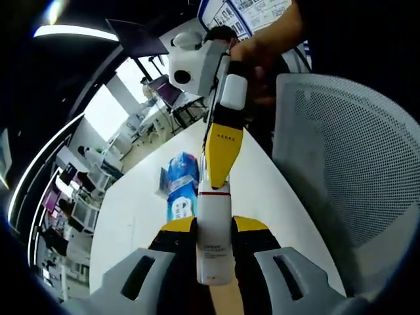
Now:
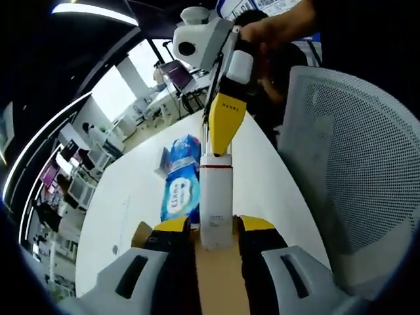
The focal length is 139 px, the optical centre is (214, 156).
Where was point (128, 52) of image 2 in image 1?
[116, 70]
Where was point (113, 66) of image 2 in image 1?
[103, 85]
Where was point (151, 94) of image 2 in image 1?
[143, 109]
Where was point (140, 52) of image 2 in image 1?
[127, 68]
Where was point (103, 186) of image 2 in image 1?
[106, 208]
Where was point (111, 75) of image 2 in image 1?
[102, 94]
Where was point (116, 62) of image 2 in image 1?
[105, 80]
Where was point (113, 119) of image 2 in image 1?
[108, 139]
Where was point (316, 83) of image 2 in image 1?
[304, 90]
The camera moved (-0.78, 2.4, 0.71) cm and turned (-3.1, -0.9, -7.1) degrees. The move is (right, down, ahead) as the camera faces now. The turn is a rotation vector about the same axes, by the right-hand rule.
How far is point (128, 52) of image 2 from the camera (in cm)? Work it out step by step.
Same point in image 1: (116, 70)
Lens distortion: too large to triangulate
Estimated depth ≈ 305.5 cm
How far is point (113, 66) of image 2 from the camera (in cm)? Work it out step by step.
Same point in image 1: (103, 85)
Lens distortion: too large to triangulate
Estimated depth ≈ 316.2 cm
